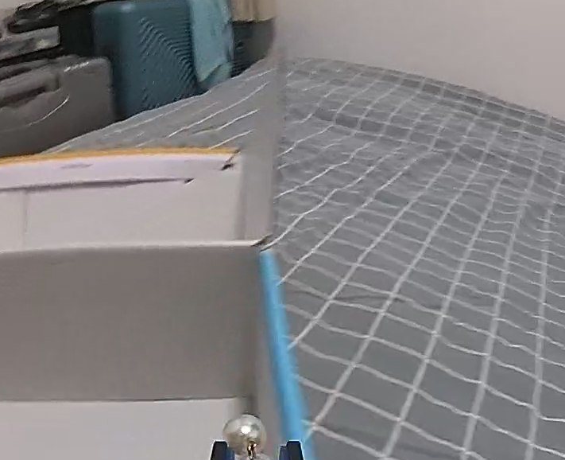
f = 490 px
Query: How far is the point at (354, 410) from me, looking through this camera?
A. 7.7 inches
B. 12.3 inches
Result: B
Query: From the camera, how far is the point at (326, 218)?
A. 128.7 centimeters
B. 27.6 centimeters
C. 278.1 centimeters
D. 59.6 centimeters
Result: D
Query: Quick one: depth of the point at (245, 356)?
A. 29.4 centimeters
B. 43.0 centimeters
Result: A
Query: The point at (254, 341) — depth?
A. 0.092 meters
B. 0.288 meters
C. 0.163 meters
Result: B
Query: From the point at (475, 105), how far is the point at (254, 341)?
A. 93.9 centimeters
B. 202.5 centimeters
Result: A
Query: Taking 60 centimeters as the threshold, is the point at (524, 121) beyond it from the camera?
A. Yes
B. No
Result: A
